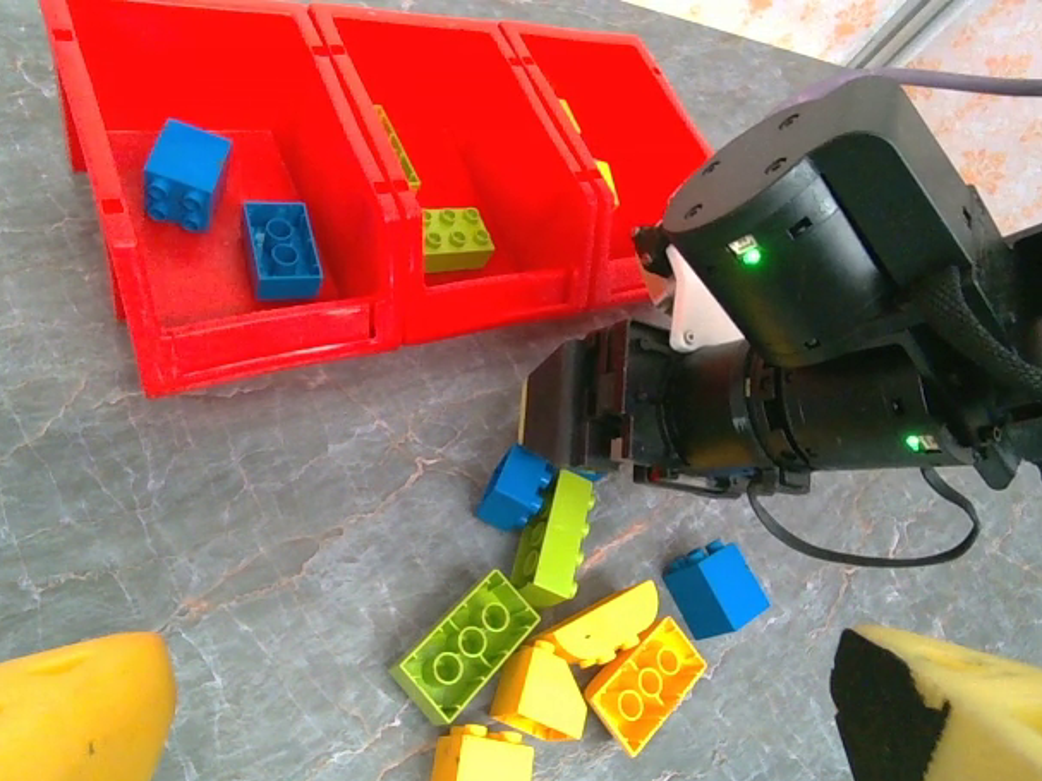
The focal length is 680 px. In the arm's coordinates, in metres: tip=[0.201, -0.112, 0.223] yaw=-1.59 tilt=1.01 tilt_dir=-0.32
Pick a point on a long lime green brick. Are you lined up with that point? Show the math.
Long lime green brick: pixel (447, 670)
Going straight down, the gripper lands at: (270, 736)
Offset right in the picture ≈ 0.068 m
Offset up in the picture ≈ 0.026 m
Picture right, in the arm's axes = (cos(yaw), sin(yaw)) = (cos(-1.59), sin(-1.59)) = (-0.019, -1.000)
Picture up, in the arm's axes = (-sin(yaw), cos(yaw)) = (1.000, -0.019)
Move = offset right × picture right + offset up × picture up = 0.068 × (-0.019, -1.000) + 0.026 × (1.000, -0.019) = (0.025, -0.068) m
New position = tip + move = (0.201, -0.112) + (0.025, -0.068) = (0.226, -0.180) m
Length of the move = √(0.025² + (-0.068)²) = 0.072 m
Lined up (within 0.02 m)? 0.072 ≥ 0.02, so no
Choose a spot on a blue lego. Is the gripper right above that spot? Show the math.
Blue lego: pixel (716, 593)
Going straight down, the gripper lands at: (270, 736)
Offset right in the picture ≈ 0.209 m
Offset up in the picture ≈ 0.069 m
Picture right, in the arm's axes = (cos(yaw), sin(yaw)) = (cos(-1.59), sin(-1.59)) = (-0.019, -1.000)
Picture up, in the arm's axes = (-sin(yaw), cos(yaw)) = (1.000, -0.019)
Move = offset right × picture right + offset up × picture up = 0.209 × (-0.019, -1.000) + 0.069 × (1.000, -0.019) = (0.065, -0.210) m
New position = tip + move = (0.201, -0.112) + (0.065, -0.210) = (0.266, -0.322) m
Length of the move = √(0.065² + (-0.210)²) = 0.220 m
Lined up (within 0.02 m)? 0.220 ≥ 0.02, so no
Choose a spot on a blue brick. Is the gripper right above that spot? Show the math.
Blue brick: pixel (186, 163)
Going straight down, the gripper lands at: (270, 736)
Offset right in the picture ≈ -0.082 m
Offset up in the picture ≈ 0.249 m
Picture right, in the arm's axes = (cos(yaw), sin(yaw)) = (cos(-1.59), sin(-1.59)) = (-0.019, -1.000)
Picture up, in the arm's axes = (-sin(yaw), cos(yaw)) = (1.000, -0.019)
Move = offset right × picture right + offset up × picture up = -0.082 × (-0.019, -1.000) + 0.249 × (1.000, -0.019) = (0.251, 0.077) m
New position = tip + move = (0.201, -0.112) + (0.251, 0.077) = (0.452, -0.035) m
Length of the move = √(0.251² + 0.077²) = 0.263 m
Lined up (within 0.02 m)? 0.263 ≥ 0.02, so no
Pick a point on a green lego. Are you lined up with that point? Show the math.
Green lego: pixel (457, 244)
Going straight down, the gripper lands at: (270, 736)
Offset right in the picture ≈ 0.063 m
Offset up in the picture ≈ 0.256 m
Picture right, in the arm's axes = (cos(yaw), sin(yaw)) = (cos(-1.59), sin(-1.59)) = (-0.019, -1.000)
Picture up, in the arm's axes = (-sin(yaw), cos(yaw)) = (1.000, -0.019)
Move = offset right × picture right + offset up × picture up = 0.063 × (-0.019, -1.000) + 0.256 × (1.000, -0.019) = (0.255, -0.068) m
New position = tip + move = (0.201, -0.112) + (0.255, -0.068) = (0.456, -0.180) m
Length of the move = √(0.255² + (-0.068)²) = 0.264 m
Lined up (within 0.02 m)? 0.264 ≥ 0.02, so no
